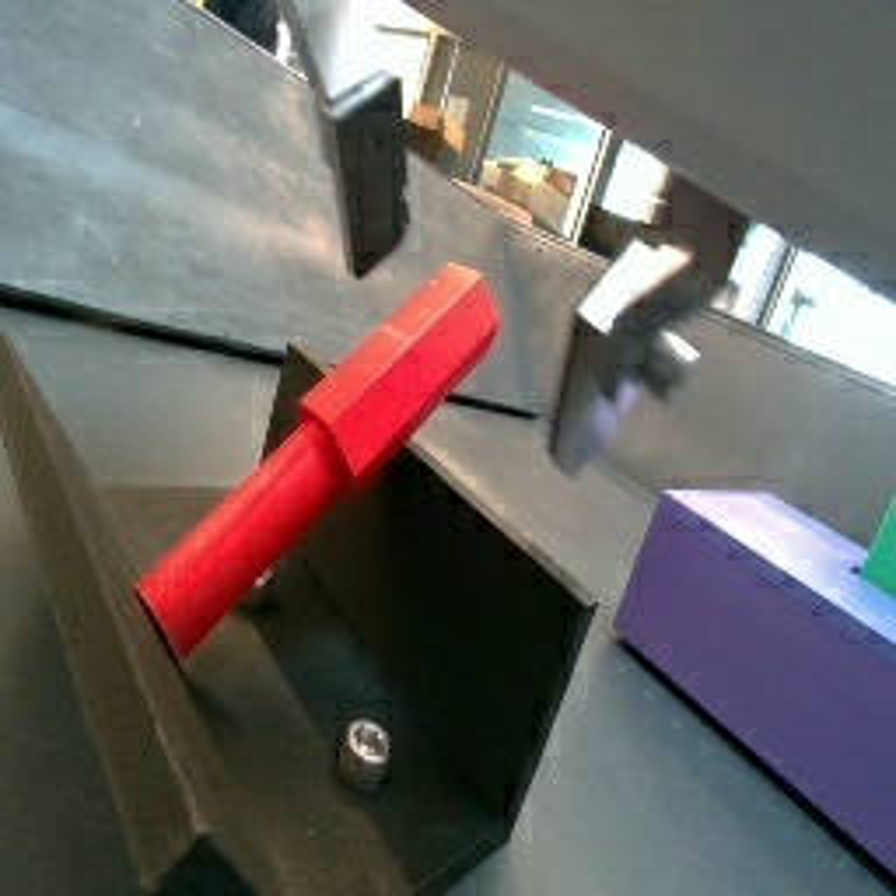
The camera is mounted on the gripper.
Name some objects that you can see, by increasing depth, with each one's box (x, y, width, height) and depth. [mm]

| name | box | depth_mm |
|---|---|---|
| silver bolt | [340, 721, 48, 70] | 113 |
| black metal channel bracket | [0, 340, 595, 556] | 140 |
| purple block | [616, 490, 280, 382] | 197 |
| green block | [861, 500, 35, 95] | 250 |

